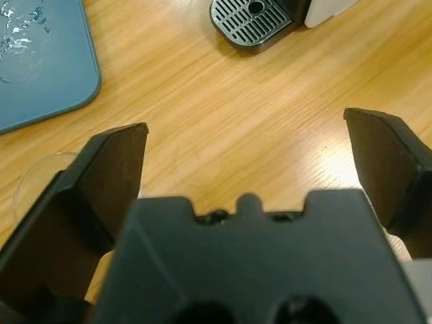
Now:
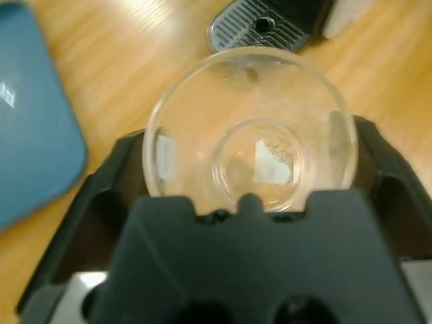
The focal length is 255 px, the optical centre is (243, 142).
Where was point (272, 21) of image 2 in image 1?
[263, 4]
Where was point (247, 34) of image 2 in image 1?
[240, 12]
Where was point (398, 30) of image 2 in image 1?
[370, 30]
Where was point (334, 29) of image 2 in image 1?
[313, 20]
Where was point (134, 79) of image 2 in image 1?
[145, 34]
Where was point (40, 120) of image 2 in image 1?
[67, 53]
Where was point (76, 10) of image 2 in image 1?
out of view
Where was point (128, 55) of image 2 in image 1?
[144, 13]
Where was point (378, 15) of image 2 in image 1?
[356, 15]
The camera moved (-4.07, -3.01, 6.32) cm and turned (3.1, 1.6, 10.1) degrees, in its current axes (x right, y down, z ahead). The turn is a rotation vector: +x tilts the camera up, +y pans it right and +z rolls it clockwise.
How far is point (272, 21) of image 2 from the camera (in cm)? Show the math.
In image 1: (263, 4)
Lens distortion: small
With the camera's turn undone = (263, 4) rotated by (-3.1, -1.6, -10.1) degrees = (233, 21)
Disparity in x = 233 - 272 = -39 px
Pixels from centre = 233 - 243 = -10 px
Depth = (focal length * move right - pixels from centre * move ahead) / disparity = (255 * (-4.07) - (-10) * 6.32) / (-39) = (-1037.85 - (-63.2)) / (-39) = -974.65 / (-39) = 25.0 cm
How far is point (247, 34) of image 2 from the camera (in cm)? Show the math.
In image 1: (240, 12)
Lens distortion: small
With the camera's turn undone = (240, 12) rotated by (-3.1, -1.6, -10.1) degrees = (212, 32)
Disparity in x = 212 - 247 = -35 px
Pixels from centre = 212 - 243 = -31 px
Depth = (focal length * move right - pixels from centre * move ahead) / disparity = (255 * (-4.07) - (-31) * 6.32) / (-35) = (-1037.85 - (-195.92)) / (-35) = -841.93 / (-35) = 24.1 cm
